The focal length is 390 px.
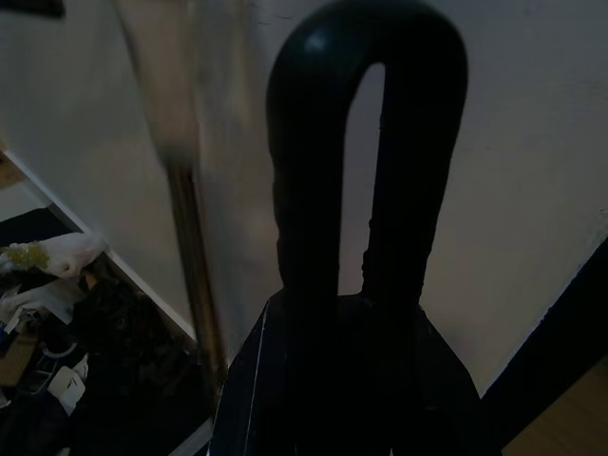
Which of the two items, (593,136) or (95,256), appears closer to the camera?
(593,136)

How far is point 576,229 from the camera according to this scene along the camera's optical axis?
221 mm

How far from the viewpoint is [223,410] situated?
0.064 meters

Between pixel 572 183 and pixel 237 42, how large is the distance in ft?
0.831

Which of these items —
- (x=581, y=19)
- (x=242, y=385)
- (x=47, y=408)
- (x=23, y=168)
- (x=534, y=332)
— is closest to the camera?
(x=242, y=385)

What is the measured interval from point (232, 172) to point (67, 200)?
0.632 metres

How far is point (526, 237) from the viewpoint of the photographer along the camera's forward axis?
0.240 metres

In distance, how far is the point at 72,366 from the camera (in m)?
0.741

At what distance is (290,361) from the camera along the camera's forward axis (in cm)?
7.0

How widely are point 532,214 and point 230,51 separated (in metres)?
0.253

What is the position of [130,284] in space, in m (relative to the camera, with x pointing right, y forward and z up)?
(-0.347, 0.768, -0.121)

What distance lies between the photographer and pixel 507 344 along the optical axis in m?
0.288

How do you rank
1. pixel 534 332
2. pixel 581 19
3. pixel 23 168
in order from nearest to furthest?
pixel 581 19 → pixel 534 332 → pixel 23 168

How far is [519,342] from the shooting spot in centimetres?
28.2

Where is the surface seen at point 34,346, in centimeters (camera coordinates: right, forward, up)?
(-52.4, 74.7, -23.8)

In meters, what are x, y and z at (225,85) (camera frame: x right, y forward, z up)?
(-0.068, 0.335, 0.120)

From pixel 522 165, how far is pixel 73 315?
842 millimetres

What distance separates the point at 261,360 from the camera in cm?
7.0

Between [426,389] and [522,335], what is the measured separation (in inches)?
10.13

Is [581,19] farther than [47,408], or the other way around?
[47,408]

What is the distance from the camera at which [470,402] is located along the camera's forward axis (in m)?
0.065

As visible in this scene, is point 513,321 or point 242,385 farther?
point 513,321

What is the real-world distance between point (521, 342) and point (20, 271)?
0.920m
